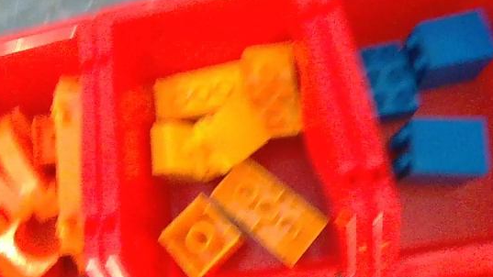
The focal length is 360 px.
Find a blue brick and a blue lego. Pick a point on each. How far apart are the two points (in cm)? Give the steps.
Blue brick: at (390, 76), depth ≈ 22.4 cm
Blue lego: at (449, 49), depth ≈ 21.0 cm
Offset in the image plane ≈ 3.1 cm
Depth offset = 22.4 − 21.0 = 1.4 cm
Total distance = √(offset in the image plane² + depth offset²) = √(3.1² + 1.4²) = 3.4 cm
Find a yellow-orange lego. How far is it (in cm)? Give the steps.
Location: (280, 219)
Edges: (250, 232), (287, 187)
Span in pixels = √((287 − 250)² + (232 − 187)²) = 58 px
True span ≈ 3.5 cm
Distance from the camera = focal length × true span / span in pixels = 360 × 3.5 / 58 = 21.7 cm
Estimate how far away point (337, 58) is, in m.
0.171
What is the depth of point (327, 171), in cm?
17.8
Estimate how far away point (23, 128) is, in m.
0.243
